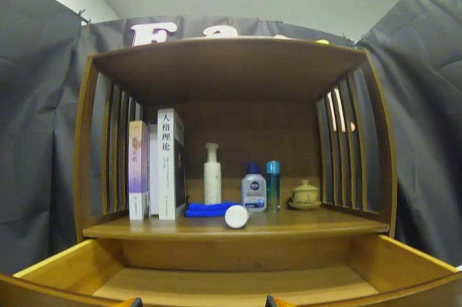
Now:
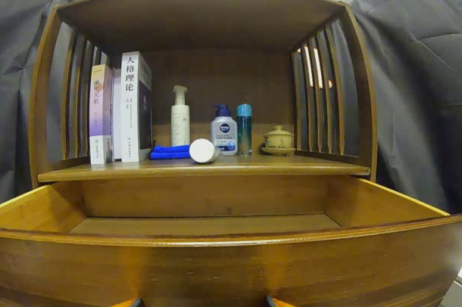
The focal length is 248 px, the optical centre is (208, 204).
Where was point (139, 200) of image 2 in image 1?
[175, 254]
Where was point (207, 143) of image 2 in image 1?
[240, 209]
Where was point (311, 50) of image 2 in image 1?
[335, 100]
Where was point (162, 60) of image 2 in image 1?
[194, 114]
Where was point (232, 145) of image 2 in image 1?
[262, 202]
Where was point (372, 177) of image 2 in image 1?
[391, 229]
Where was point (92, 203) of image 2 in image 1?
[130, 255]
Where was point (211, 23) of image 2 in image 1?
[239, 78]
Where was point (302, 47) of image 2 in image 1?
[326, 96]
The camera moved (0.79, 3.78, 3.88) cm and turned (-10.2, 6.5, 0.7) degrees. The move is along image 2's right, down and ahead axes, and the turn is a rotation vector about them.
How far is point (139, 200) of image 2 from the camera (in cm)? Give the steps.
Same point in image 1: (175, 254)
Lens distortion: too large to triangulate
Depth ≈ 44.9 cm
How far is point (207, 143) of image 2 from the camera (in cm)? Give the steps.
Same point in image 1: (240, 209)
Lens distortion: too large to triangulate
Depth ≈ 34.5 cm
